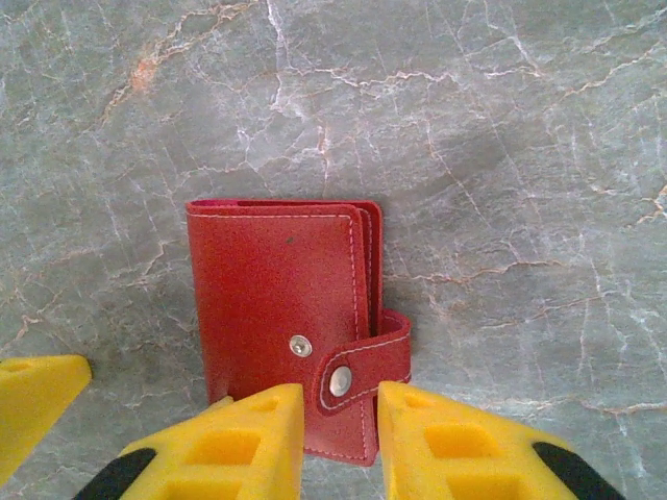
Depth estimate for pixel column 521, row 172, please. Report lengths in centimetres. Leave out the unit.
13.2
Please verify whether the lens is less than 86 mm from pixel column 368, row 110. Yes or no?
No
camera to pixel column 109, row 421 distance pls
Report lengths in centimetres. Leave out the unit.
21.6
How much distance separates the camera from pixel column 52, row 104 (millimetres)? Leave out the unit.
185
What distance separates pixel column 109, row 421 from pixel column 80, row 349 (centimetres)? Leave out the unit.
4.2
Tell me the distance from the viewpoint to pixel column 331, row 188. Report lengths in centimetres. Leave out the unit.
15.3
